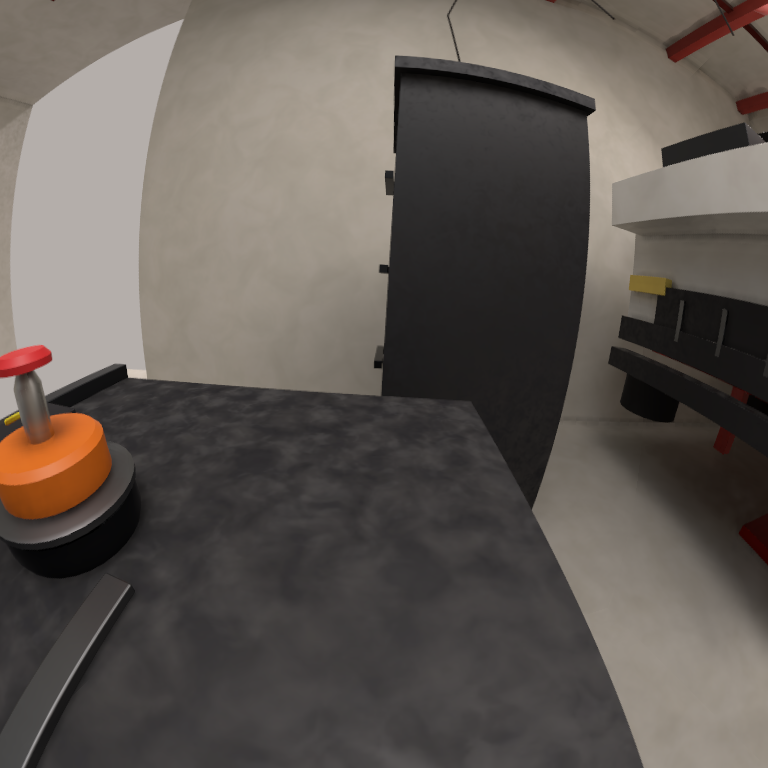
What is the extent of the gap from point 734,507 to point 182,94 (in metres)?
5.44

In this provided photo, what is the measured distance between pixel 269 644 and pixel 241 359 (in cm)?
263.6

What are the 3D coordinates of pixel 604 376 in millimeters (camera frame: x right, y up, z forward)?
(1956, 67, 2490)

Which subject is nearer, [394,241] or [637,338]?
[394,241]

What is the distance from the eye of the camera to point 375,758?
85 mm

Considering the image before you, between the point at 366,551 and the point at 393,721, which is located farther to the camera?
the point at 366,551

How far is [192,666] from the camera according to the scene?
118mm

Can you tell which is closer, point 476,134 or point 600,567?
point 476,134

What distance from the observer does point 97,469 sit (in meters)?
0.18

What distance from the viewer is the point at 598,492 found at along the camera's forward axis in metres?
1.61

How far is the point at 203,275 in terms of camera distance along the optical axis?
2301 millimetres

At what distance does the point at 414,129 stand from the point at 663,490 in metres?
2.39

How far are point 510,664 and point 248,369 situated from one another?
2.70 metres

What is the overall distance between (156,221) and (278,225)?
1195mm

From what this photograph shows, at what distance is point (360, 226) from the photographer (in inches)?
86.04

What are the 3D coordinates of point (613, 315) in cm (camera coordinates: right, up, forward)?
(196.0, 58.5, 231.6)

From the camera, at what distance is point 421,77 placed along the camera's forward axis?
0.67 meters

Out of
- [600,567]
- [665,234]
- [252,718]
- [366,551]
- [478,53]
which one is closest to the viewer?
[252,718]

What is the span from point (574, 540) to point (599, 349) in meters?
1.82

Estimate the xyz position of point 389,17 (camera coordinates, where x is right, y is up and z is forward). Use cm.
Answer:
(4.6, 306.2, 153.2)

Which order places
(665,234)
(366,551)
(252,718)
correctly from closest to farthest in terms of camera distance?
(252,718) → (366,551) → (665,234)

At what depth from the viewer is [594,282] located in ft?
7.35

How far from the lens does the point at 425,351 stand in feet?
3.06
